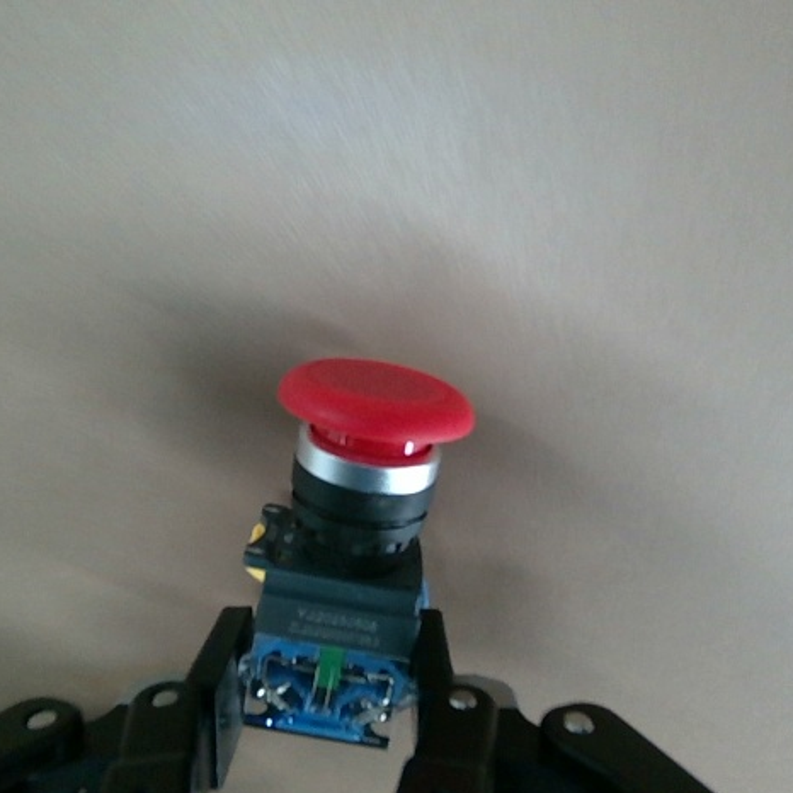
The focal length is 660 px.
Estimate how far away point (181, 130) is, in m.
0.151
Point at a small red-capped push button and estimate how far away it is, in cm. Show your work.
Location: (376, 412)
Edges: (278, 394), (470, 429)
Apparent size = sqrt((470 - 278)^2 + (429 - 394)^2) = 195 px
True size ≈ 3.9 cm
Distance = focal length * true size / apparent size = 660 * 3.9 / 195 = 13.2 cm
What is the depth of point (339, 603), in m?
0.134
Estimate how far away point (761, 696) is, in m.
0.186
